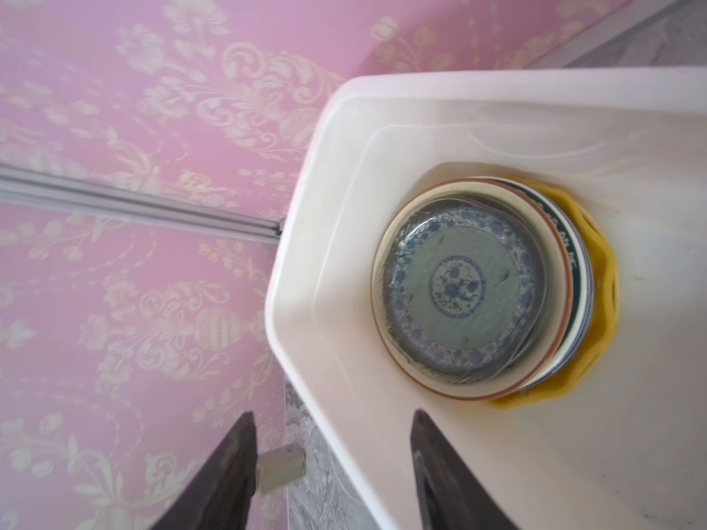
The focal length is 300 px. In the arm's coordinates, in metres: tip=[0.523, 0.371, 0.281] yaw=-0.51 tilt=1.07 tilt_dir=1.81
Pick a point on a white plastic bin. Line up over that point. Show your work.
White plastic bin: at (633, 453)
Going straight down, the gripper lands at: (538, 374)
Error right in the image ≈ 0.032 m
Error up in the image ≈ -0.054 m
Image right, in the arm's axes = (cos(yaw), sin(yaw)) = (cos(-0.51), sin(-0.51)) = (0.873, -0.488)
Image up, in the arm's axes = (-sin(yaw), cos(yaw)) = (0.488, 0.873)
Move = error right · image right + error up · image up = 0.032 · (0.873, -0.488) + (-0.054) · (0.488, 0.873) = (0.002, -0.063) m
New position = tip + move = (0.523, 0.371) + (0.002, -0.063) = (0.525, 0.308) m
Length of the move = √(0.002² + (-0.063)²) = 0.063 m
Lined up before the move (within 0.02 m)? 0.063 ≥ 0.02, so no
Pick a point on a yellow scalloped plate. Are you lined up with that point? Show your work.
Yellow scalloped plate: at (560, 383)
Going straight down, the gripper lands at: (538, 374)
Error right in the image ≈ 0.004 m
Error up in the image ≈ -0.008 m
Image right, in the arm's axes = (cos(yaw), sin(yaw)) = (cos(-0.51), sin(-0.51)) = (0.873, -0.488)
Image up, in the arm's axes = (-sin(yaw), cos(yaw)) = (0.488, 0.873)
Move = error right · image right + error up · image up = 0.004 · (0.873, -0.488) + (-0.008) · (0.488, 0.873) = (0.000, -0.009) m
New position = tip + move = (0.523, 0.371) + (0.000, -0.009) = (0.523, 0.362) m
Length of the move = √(0.000² + (-0.009)²) = 0.009 m
Lined up (within 0.02 m)? 0.009 < 0.02, so yes
